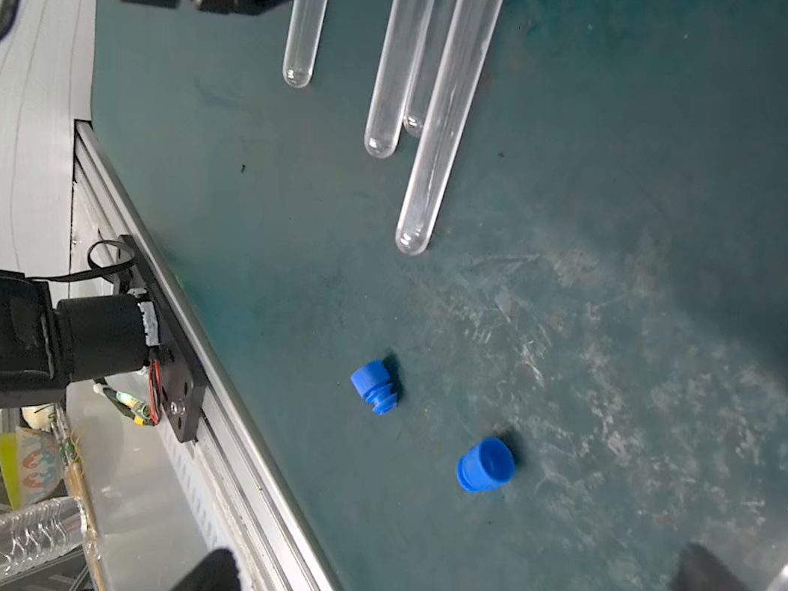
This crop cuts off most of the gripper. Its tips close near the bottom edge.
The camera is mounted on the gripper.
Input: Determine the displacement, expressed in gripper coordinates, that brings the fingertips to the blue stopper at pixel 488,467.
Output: It's 14 millimeters to the right, 44 millimeters down and 72 millimeters forward in the gripper's frame.
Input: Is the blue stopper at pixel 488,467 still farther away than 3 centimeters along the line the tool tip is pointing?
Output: yes
